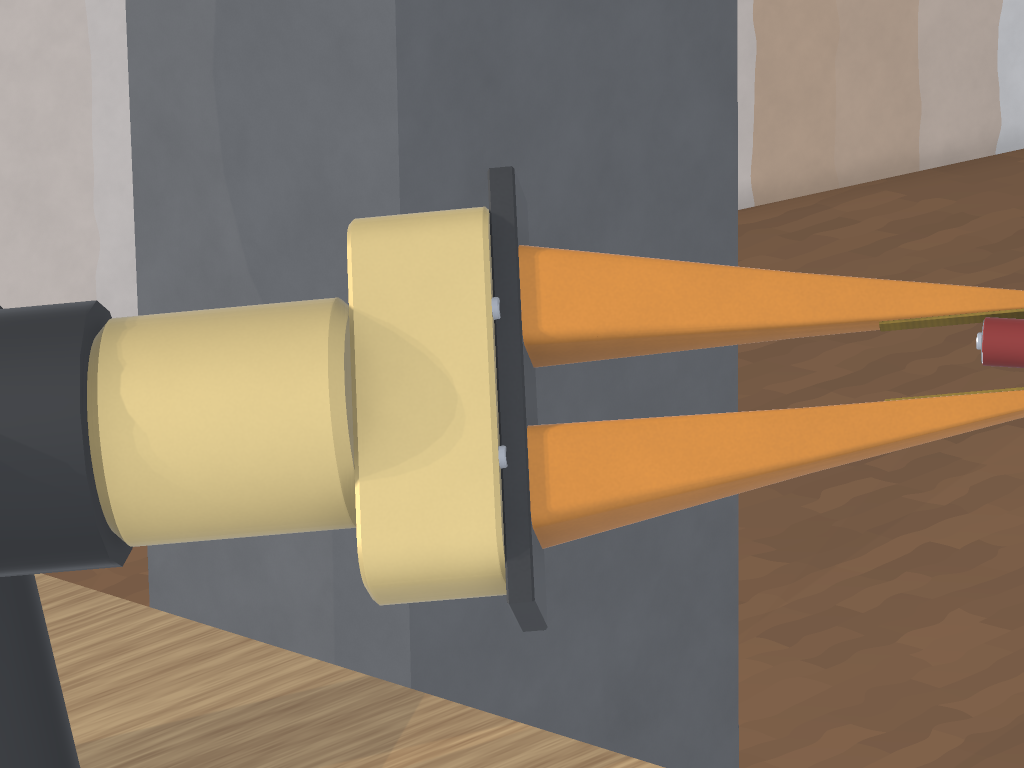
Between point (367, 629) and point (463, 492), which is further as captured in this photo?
point (367, 629)

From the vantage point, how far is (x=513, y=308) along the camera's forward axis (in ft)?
3.330

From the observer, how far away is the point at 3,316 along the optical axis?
3.362ft

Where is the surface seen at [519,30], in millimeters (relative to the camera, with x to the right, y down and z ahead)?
(4, -212, 2808)

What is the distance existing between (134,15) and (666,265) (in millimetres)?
1889

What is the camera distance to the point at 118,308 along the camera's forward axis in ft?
17.309

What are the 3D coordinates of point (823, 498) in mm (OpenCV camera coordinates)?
(313, 115, 4715)

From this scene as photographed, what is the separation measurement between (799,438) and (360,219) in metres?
0.109

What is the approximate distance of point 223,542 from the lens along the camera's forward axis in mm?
2932

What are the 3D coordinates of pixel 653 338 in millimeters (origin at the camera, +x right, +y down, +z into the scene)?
(31, -10, 1015)

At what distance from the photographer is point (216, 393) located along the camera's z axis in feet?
3.290

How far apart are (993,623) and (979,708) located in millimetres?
223

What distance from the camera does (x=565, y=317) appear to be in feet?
3.328

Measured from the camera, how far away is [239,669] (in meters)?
1.873

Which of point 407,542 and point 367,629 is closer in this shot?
point 407,542

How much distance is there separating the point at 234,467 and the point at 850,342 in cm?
426.4

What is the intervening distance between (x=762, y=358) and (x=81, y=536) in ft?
13.761

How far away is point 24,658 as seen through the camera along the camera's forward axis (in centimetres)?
130.4

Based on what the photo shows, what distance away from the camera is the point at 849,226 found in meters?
5.723

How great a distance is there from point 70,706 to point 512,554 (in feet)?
2.827
